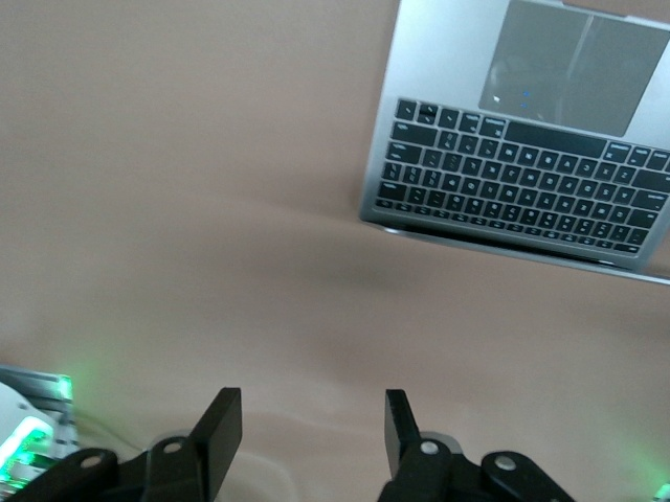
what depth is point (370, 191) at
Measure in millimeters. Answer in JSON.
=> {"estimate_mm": 389}
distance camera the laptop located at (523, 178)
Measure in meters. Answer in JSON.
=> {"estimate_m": 0.378}
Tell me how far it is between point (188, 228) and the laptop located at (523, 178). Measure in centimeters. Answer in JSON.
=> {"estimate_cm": 33.2}
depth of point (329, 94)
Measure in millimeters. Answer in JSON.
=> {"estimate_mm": 357}
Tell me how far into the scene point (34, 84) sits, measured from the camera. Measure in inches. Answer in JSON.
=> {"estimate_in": 14.2}
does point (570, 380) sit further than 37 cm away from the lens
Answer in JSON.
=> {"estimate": true}
